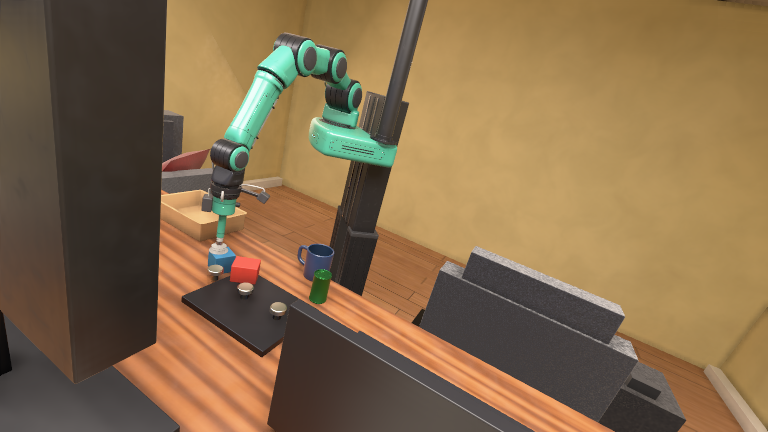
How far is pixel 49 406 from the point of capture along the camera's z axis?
0.452m

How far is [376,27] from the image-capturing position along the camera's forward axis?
339.2 cm

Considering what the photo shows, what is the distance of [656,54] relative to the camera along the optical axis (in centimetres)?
249.7

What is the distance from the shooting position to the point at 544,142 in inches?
115.68

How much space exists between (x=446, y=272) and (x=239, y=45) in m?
3.281

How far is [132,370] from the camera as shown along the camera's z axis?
1.798 feet

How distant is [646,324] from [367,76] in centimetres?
354.0

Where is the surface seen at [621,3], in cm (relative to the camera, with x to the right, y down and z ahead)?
(182.2, -163.0, 252.6)

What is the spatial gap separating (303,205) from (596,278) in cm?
307.3

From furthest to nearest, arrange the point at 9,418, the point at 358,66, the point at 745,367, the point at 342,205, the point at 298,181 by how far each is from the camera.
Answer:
the point at 298,181
the point at 358,66
the point at 745,367
the point at 342,205
the point at 9,418

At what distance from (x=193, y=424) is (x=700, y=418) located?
307.3 cm

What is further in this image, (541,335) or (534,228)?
(534,228)

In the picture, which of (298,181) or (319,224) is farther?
(298,181)

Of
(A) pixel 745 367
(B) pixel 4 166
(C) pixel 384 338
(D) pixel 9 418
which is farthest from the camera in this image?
(A) pixel 745 367

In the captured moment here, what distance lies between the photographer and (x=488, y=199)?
324.8cm

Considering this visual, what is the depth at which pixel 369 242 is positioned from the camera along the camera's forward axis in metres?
1.270

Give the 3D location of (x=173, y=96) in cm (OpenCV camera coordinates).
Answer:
(-179.1, -101.7, 280.2)

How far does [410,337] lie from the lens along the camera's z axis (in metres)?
0.807

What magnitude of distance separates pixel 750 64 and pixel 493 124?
173.2 cm

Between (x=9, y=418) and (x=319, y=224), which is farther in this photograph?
(x=319, y=224)

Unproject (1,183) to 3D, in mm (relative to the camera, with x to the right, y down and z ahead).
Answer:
(-252, -21, 217)

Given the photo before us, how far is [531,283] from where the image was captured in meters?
0.807

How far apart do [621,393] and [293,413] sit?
1.898 m
